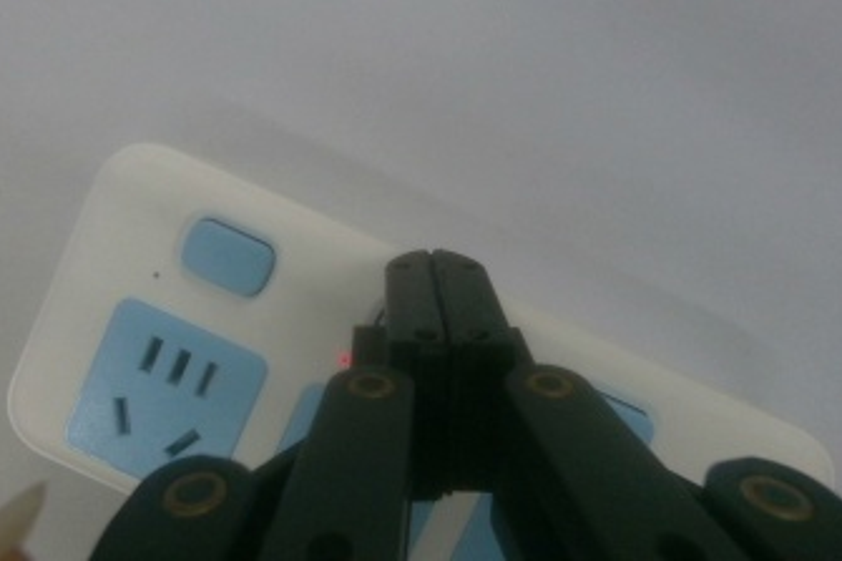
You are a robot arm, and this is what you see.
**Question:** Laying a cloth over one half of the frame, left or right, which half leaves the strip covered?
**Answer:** left

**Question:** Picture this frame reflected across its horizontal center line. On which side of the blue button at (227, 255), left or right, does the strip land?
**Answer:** left

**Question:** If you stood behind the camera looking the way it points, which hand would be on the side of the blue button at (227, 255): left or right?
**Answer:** left

